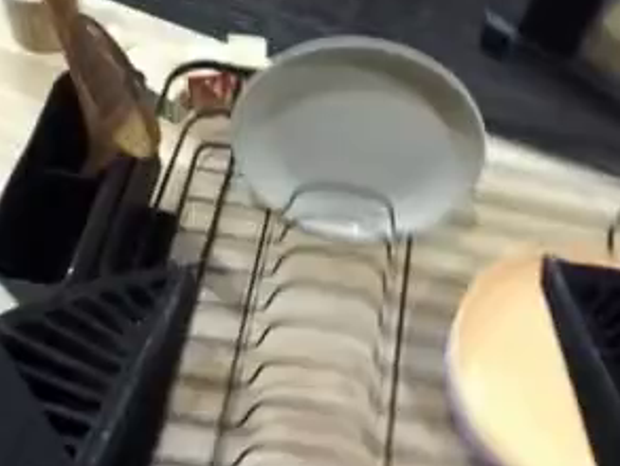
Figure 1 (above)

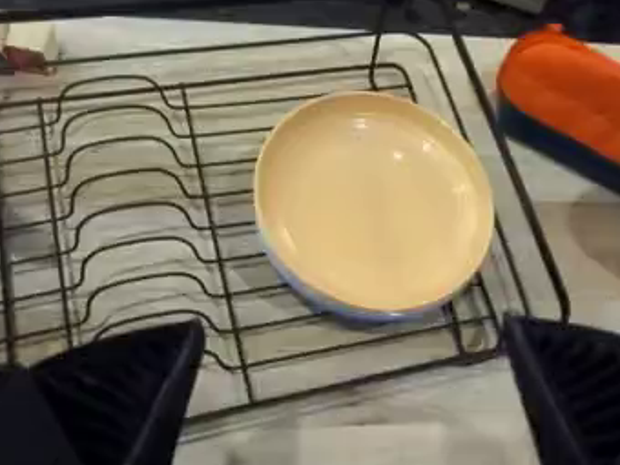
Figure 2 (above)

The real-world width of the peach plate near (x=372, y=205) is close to 17.6 centimeters.
